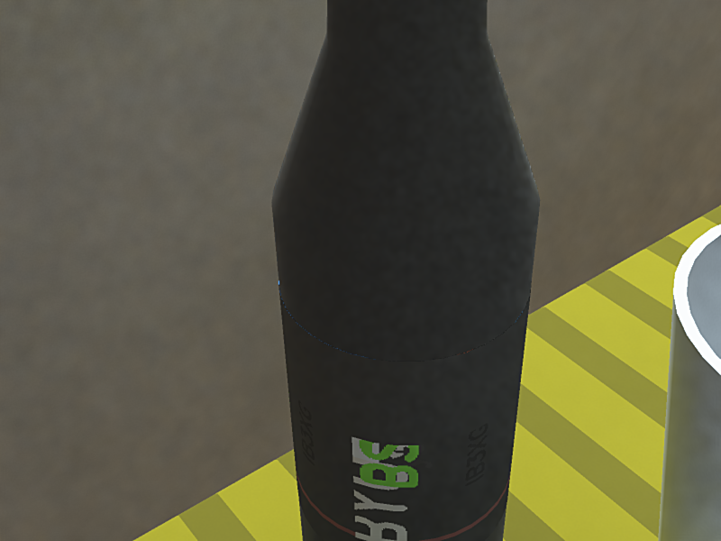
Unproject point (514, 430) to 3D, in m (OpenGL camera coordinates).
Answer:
(0.040, -0.041, -0.256)

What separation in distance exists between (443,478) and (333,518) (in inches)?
1.41

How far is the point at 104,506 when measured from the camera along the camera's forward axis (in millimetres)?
683

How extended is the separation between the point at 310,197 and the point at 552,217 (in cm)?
67.0

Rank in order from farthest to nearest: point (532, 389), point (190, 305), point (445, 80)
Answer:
point (190, 305) > point (532, 389) > point (445, 80)

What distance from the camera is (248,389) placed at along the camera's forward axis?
2.348 ft

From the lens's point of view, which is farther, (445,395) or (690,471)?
(690,471)

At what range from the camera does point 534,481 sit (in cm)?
33.3

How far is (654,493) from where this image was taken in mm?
328

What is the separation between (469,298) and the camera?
0.677 ft

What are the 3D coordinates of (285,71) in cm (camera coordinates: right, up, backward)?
(-4.5, 11.9, -59.3)

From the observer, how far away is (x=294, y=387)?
24.3 cm

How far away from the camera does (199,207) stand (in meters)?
0.604

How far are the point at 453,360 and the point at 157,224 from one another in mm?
404

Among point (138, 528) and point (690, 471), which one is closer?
point (690, 471)

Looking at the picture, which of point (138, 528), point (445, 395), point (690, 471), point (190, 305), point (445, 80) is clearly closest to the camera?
point (445, 80)

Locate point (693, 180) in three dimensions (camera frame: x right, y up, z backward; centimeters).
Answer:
(32.7, 8.8, -97.3)

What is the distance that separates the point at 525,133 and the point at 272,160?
9.37 inches

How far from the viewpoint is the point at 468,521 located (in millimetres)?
255

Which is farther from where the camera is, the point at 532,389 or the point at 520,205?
the point at 532,389

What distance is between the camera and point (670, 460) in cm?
26.2

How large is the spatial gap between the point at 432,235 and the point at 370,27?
1.66 inches
